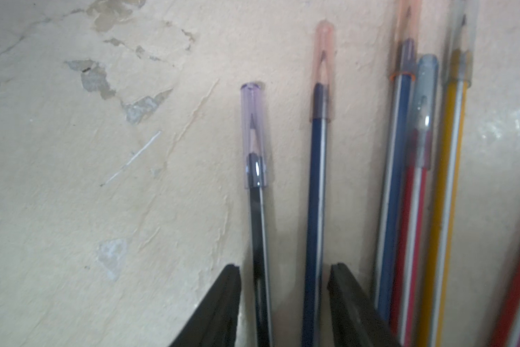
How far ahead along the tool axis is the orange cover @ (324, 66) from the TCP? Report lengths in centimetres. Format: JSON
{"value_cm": 6.1}

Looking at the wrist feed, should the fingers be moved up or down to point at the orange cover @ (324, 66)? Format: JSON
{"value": "up"}

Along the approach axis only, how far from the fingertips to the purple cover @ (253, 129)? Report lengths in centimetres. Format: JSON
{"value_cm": 4.6}

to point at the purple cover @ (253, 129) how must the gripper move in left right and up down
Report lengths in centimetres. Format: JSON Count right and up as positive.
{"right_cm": -1.6, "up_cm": 4.3}

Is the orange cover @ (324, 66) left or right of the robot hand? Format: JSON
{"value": "right"}

